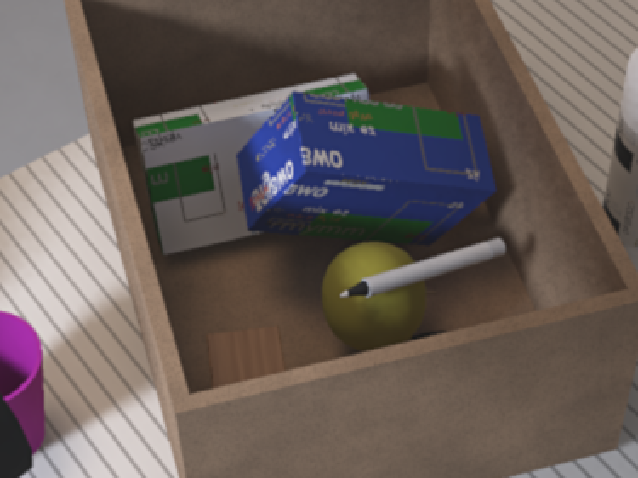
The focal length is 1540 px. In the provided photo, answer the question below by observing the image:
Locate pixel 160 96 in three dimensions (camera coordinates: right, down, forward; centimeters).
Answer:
(-12.8, -11.5, 124.3)

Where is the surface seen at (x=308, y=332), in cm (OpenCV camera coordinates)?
(-0.8, 7.0, 114.4)

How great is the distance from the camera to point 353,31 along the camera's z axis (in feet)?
4.10

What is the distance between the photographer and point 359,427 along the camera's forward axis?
3.158 ft

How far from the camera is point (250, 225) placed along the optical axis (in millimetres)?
1109

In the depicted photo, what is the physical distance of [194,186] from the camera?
1159 mm

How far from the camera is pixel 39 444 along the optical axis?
1.08m

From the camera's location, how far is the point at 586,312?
0.94 m

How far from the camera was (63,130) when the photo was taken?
2.35 metres

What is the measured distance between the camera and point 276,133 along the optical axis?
1.08 meters

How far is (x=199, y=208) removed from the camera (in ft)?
3.83

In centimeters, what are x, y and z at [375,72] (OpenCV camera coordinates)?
(4.7, -14.0, 129.0)
